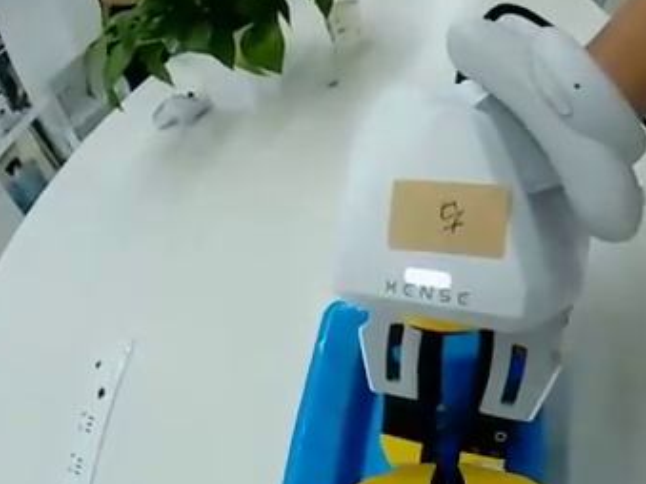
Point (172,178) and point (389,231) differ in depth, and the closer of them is point (389,231).
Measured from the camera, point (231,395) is 10.9 inches away.
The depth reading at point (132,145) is 26.8 inches.
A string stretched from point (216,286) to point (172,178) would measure 9.5 inches.
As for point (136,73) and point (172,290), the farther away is point (136,73).
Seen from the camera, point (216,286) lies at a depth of 14.0 inches.
